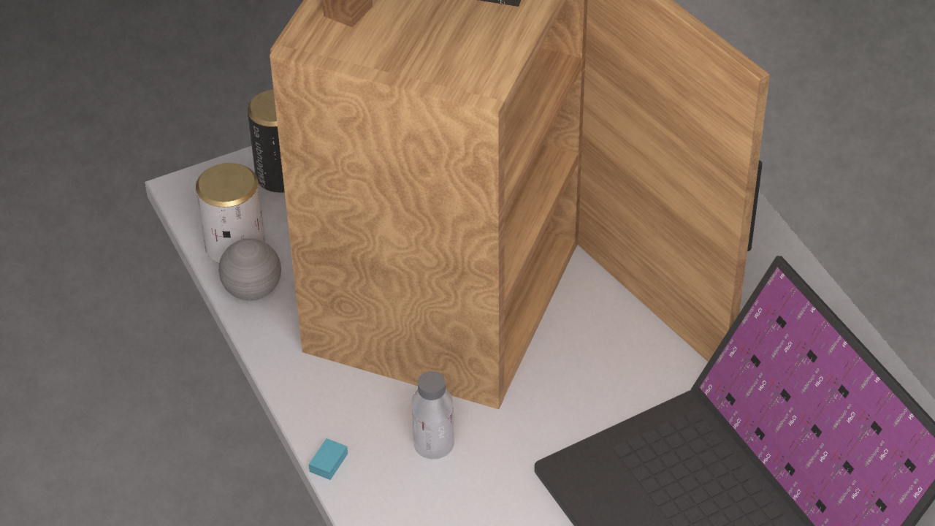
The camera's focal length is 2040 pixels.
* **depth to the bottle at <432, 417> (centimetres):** 222
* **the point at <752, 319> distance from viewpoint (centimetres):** 226
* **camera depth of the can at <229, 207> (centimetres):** 240
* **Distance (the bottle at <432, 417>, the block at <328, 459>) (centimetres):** 13
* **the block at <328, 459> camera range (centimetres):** 226
